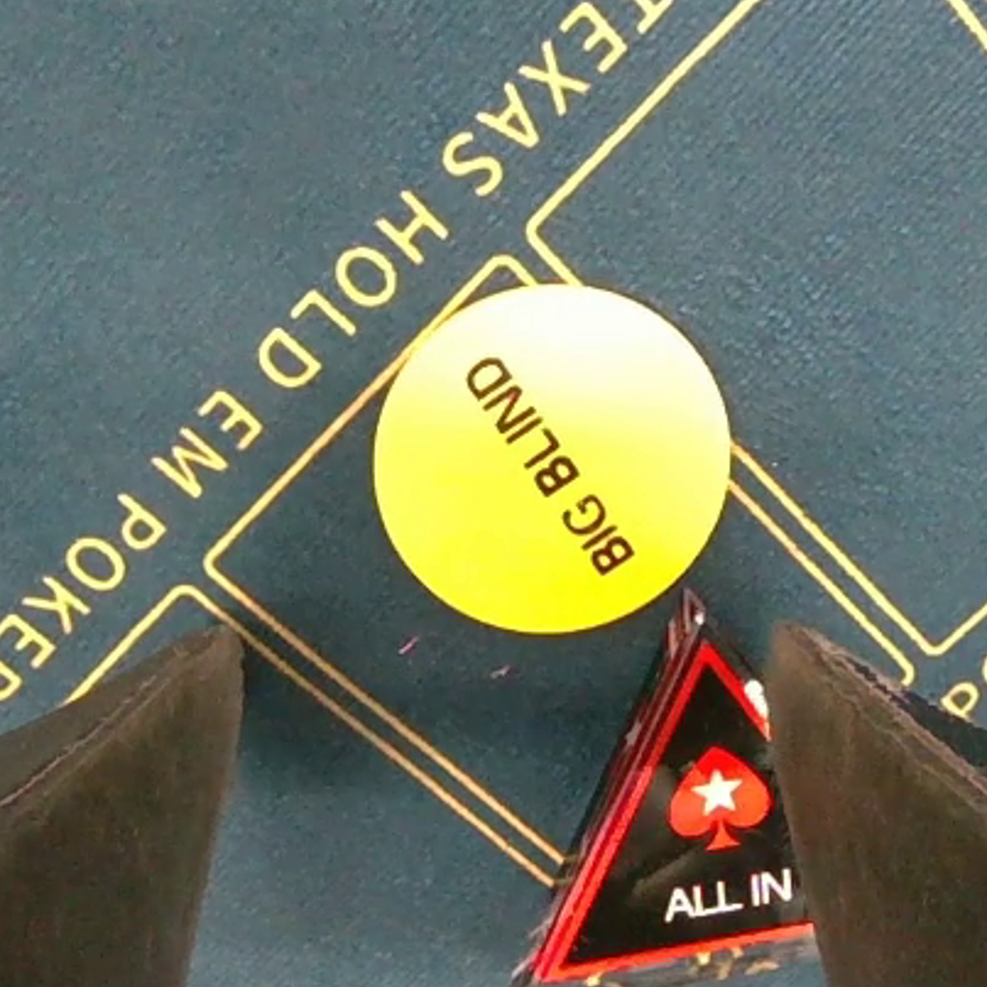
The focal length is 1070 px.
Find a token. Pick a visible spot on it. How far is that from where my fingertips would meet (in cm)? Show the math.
Where the fingertips would meet: at (495, 710), depth ≈ 14.8 cm
Token: at (552, 432), depth ≈ 14.2 cm
Forward = object depth − fingertip depth = 14.2 − 14.8 = -0.6 cm
Right of the fingertips ≈ 0.8 cm
Down from the fingertips ≈ -3.8 cm
Straight-line distance = √(forward² + right² + down²) = √((-0.6)² + 0.8² + (-3.8)²) = 3.9 cm
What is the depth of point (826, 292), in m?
0.143
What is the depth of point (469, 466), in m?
0.142
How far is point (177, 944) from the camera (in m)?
0.122
